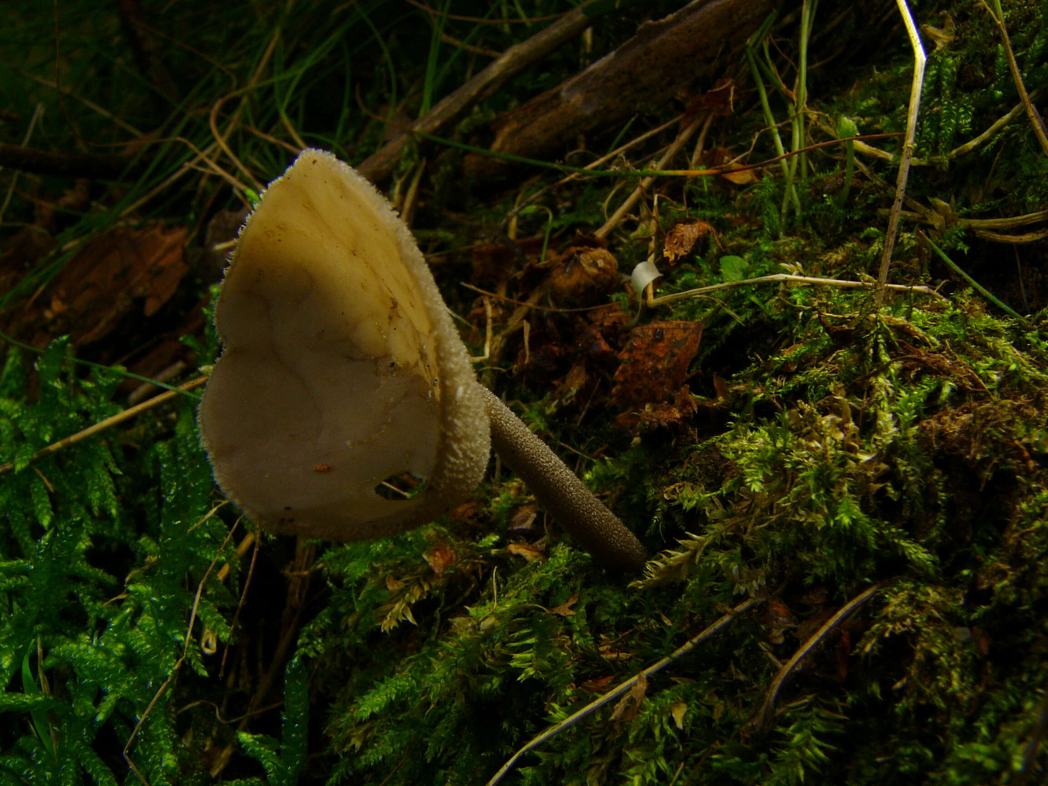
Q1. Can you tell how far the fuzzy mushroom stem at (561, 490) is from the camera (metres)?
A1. 0.067 m

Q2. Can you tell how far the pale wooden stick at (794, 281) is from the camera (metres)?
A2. 0.076 m

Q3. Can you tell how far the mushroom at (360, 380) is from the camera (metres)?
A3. 0.062 m

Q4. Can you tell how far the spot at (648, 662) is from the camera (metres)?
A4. 0.064 m

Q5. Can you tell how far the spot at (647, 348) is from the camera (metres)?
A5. 0.077 m

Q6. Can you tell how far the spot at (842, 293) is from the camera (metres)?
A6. 0.074 m

